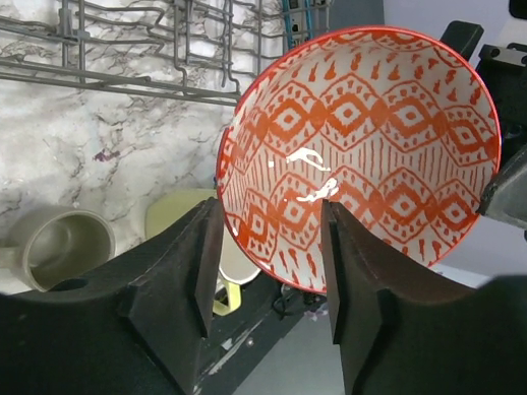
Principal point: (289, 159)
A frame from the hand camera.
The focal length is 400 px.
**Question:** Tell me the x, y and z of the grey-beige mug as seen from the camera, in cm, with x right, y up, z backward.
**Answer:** (-19.3, -7.1, -32.4)

